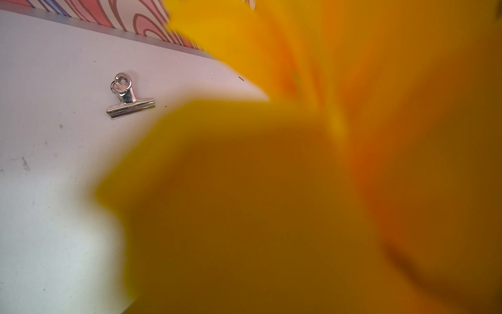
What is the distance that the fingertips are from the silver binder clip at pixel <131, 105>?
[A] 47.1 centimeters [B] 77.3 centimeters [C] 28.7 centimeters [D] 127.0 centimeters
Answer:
[C] 28.7 centimeters
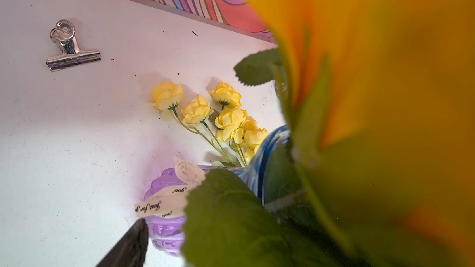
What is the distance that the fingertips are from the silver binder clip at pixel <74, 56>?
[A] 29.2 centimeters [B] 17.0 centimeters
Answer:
[A] 29.2 centimeters
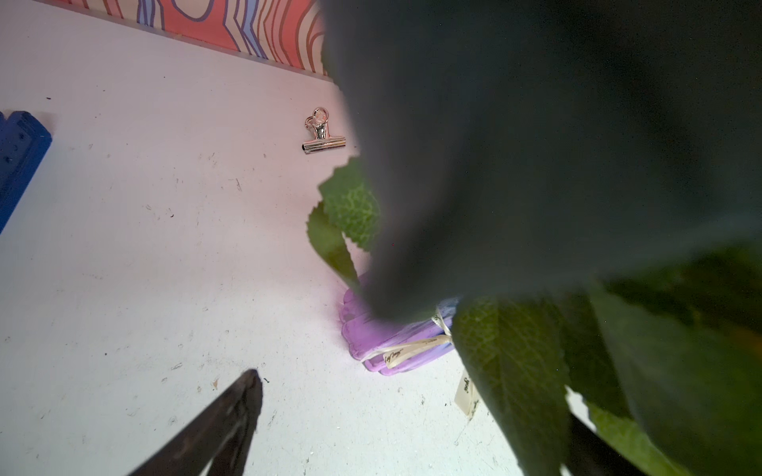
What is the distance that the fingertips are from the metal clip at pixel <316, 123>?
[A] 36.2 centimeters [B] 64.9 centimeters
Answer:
[A] 36.2 centimeters
